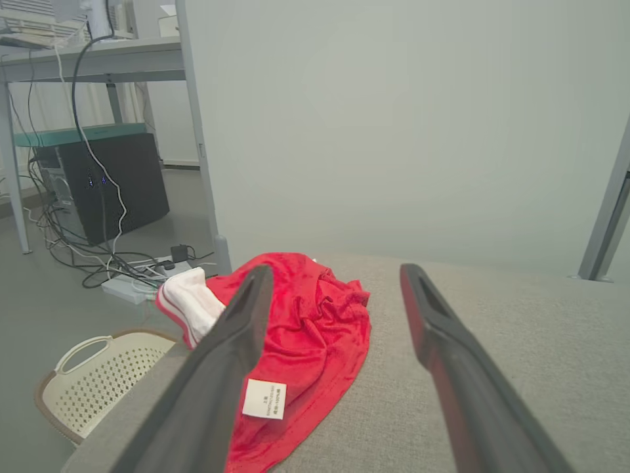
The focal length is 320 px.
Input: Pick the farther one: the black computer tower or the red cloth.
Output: The black computer tower
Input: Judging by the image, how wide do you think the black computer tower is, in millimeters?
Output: 527 mm
